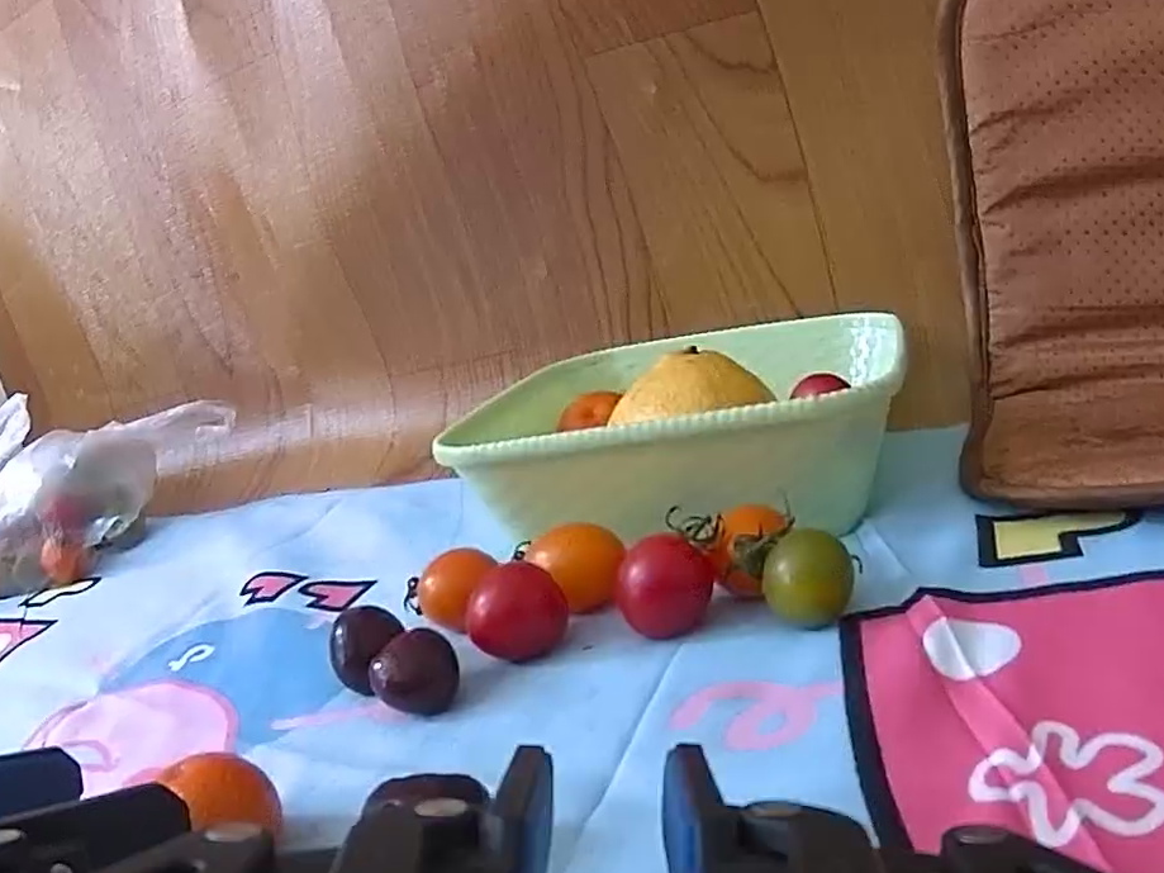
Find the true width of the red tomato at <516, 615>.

1.2 inches

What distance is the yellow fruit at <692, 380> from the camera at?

12.5 inches

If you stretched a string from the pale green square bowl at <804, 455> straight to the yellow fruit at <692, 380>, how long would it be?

1.9 inches

